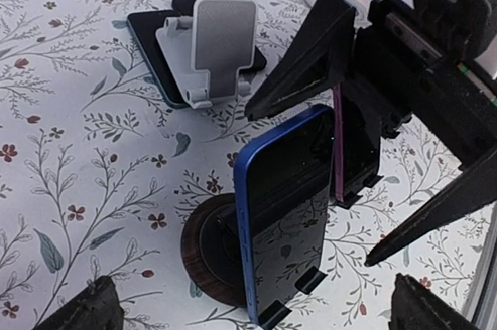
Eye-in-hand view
gap fingertips the blue phone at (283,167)	0.075 metres
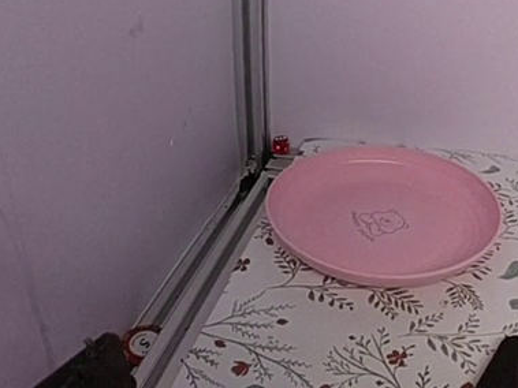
gap fingertips the pink plate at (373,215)	0.313 metres
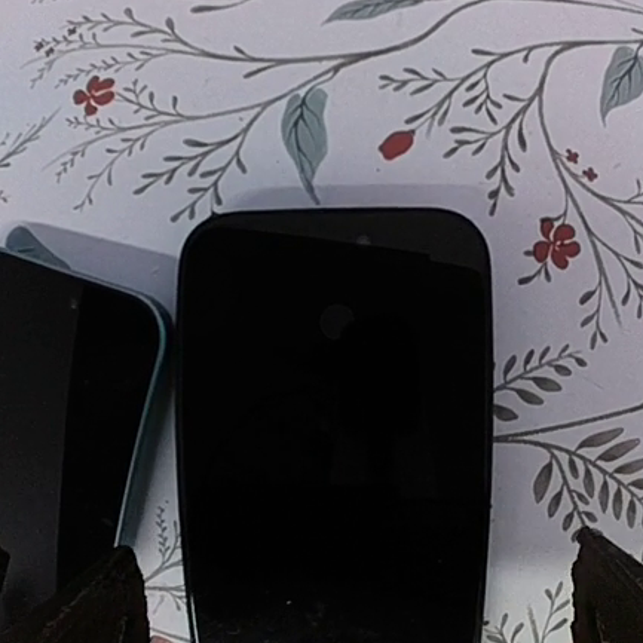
gap fingertips the phone at (336,395)	0.039 metres
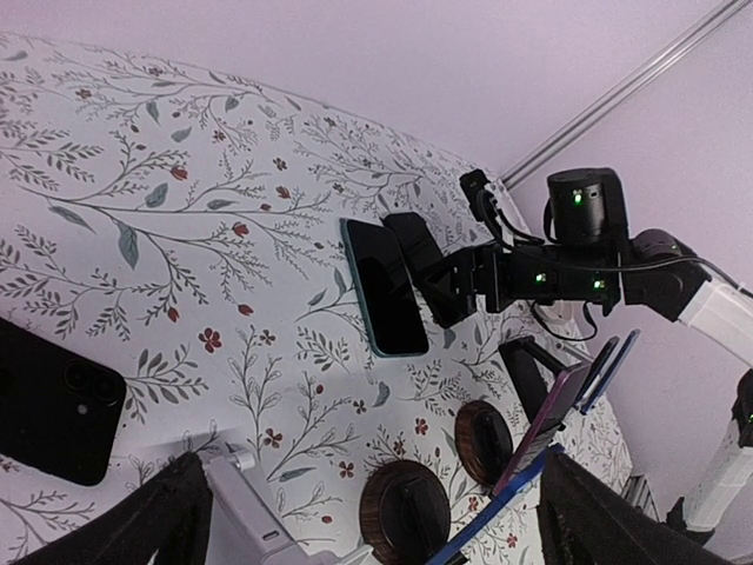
gap fingertips the phone at (395,332)	0.279 metres
